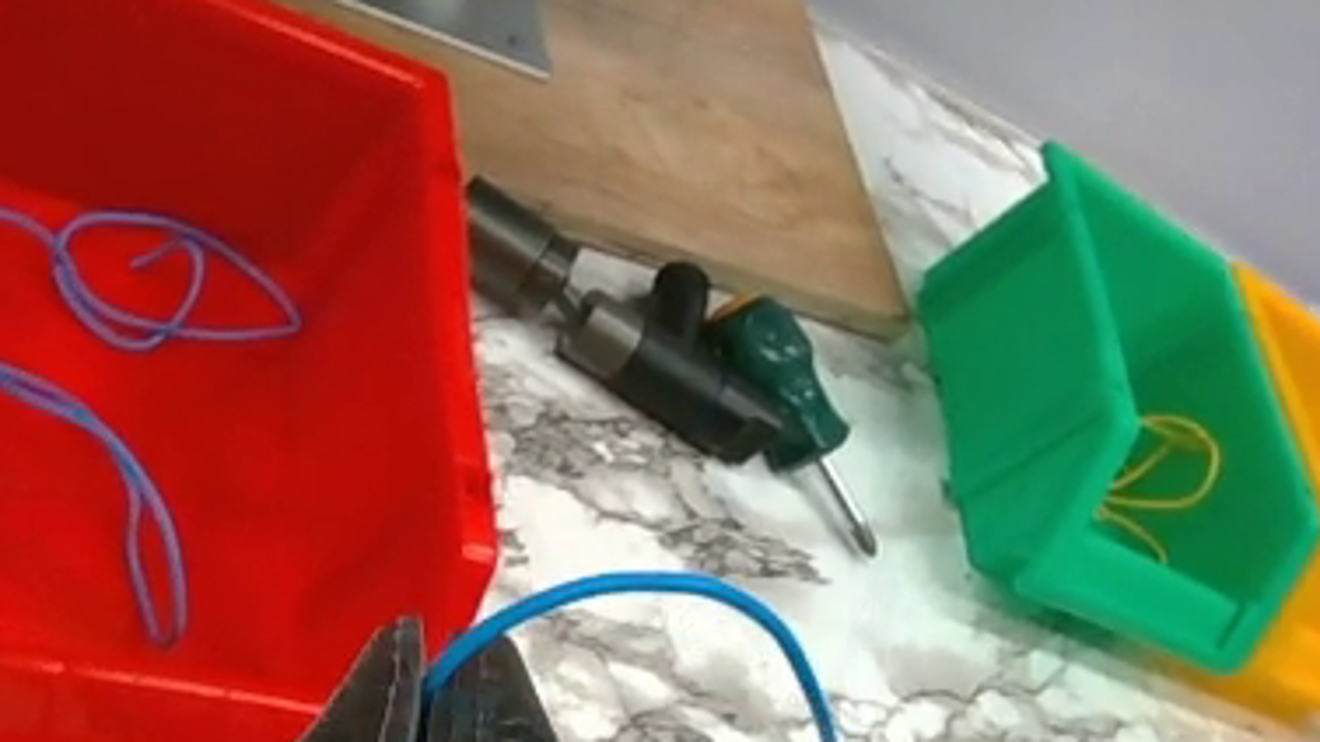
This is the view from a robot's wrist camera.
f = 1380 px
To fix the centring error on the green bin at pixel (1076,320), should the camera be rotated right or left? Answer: Right.
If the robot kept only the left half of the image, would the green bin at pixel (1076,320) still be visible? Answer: No.
